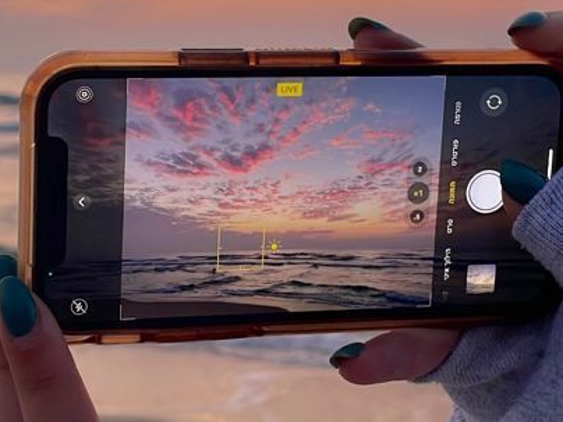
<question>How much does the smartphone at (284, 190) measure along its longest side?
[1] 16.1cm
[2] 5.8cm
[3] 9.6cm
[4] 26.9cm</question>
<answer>1</answer>
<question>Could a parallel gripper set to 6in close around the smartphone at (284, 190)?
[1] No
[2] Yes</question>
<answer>2</answer>
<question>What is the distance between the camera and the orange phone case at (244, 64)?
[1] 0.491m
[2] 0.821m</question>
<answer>1</answer>
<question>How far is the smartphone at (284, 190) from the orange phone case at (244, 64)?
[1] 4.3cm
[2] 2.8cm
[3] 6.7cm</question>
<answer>1</answer>
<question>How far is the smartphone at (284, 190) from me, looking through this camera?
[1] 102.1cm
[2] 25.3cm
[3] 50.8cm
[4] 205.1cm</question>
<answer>3</answer>
